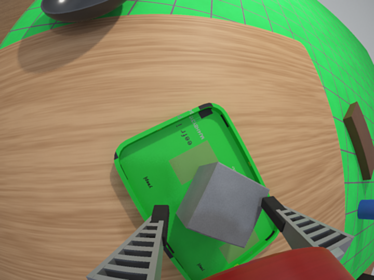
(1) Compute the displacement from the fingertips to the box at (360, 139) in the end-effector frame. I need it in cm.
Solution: Right: 32 cm / up: 3 cm / forward: 10 cm.
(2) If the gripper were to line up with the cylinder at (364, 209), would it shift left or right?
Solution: Right.
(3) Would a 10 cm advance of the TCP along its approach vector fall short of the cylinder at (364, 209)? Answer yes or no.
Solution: No.
